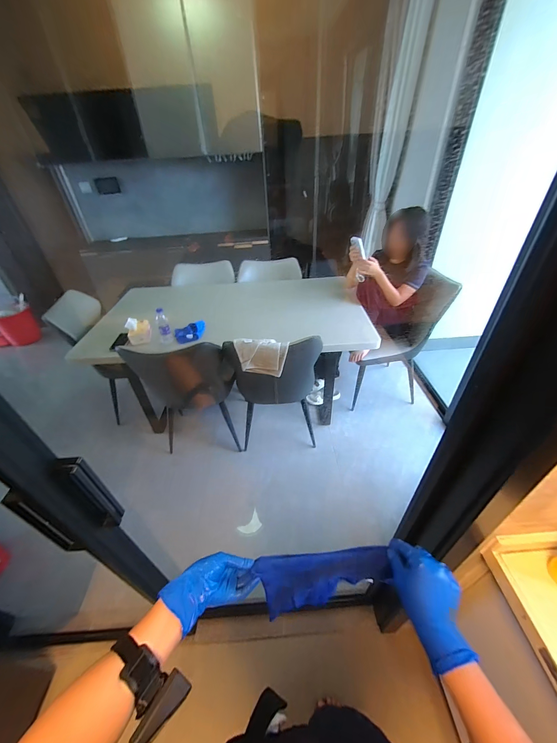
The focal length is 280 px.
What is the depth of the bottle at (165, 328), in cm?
141.3
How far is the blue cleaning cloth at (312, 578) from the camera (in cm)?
52.0
